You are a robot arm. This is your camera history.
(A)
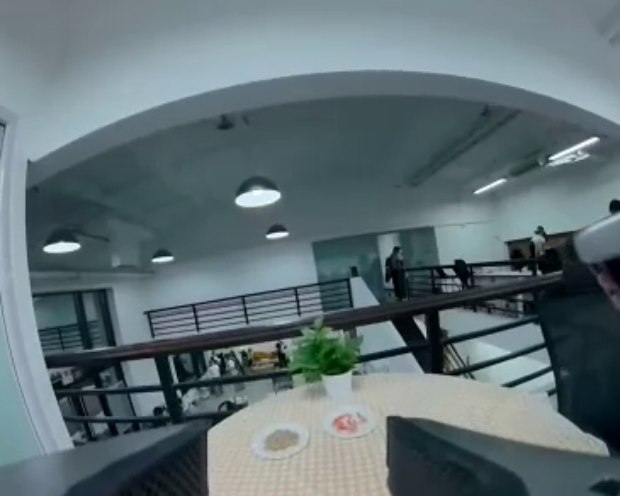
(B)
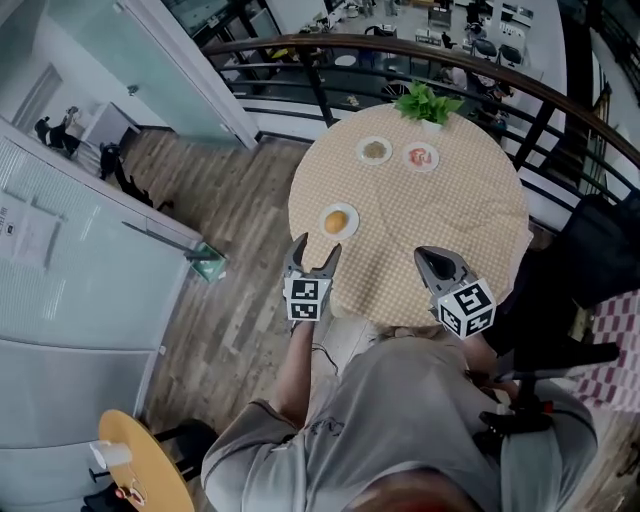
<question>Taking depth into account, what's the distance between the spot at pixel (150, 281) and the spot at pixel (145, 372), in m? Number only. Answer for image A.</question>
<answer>2.55</answer>
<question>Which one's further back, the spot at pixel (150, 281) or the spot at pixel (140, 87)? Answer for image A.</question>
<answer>spot at pixel (150, 281)</answer>
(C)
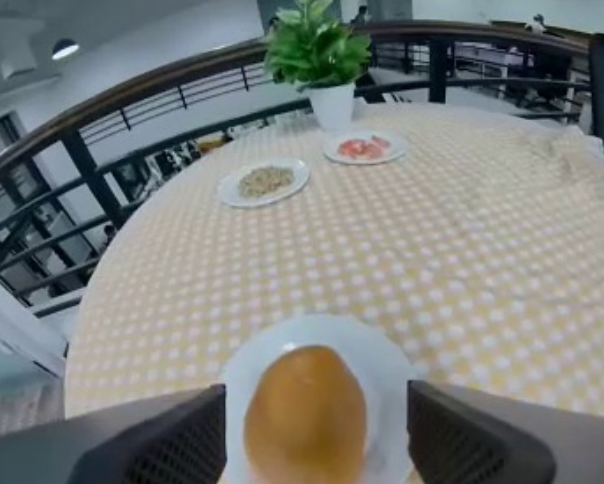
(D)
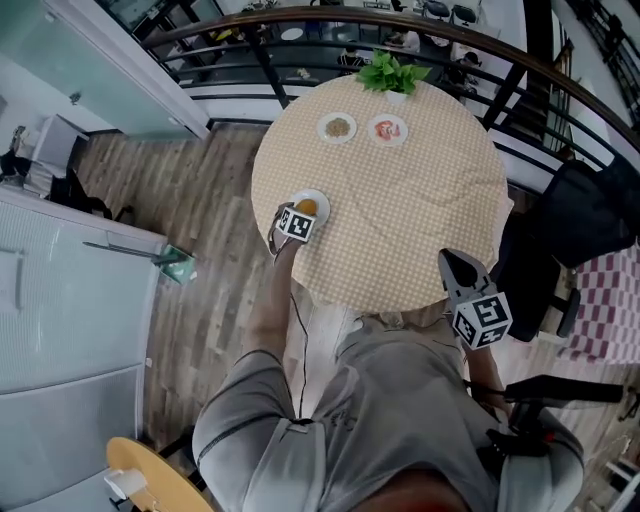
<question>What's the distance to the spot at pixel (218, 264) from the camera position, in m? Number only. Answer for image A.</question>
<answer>6.63</answer>
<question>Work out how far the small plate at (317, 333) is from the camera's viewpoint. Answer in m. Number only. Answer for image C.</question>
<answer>0.21</answer>
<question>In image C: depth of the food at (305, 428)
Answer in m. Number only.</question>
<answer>0.12</answer>
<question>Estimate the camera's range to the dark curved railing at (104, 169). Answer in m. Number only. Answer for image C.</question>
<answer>0.83</answer>
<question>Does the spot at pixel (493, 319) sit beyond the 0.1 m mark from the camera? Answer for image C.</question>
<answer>yep</answer>
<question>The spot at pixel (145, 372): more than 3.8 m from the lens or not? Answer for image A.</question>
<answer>yep</answer>
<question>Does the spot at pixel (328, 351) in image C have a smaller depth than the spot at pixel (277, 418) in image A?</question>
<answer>yep</answer>
